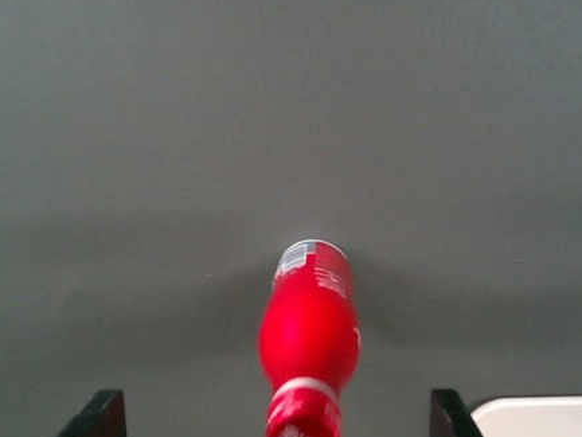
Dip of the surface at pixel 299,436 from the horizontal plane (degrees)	6
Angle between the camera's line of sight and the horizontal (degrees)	77
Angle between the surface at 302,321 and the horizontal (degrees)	74
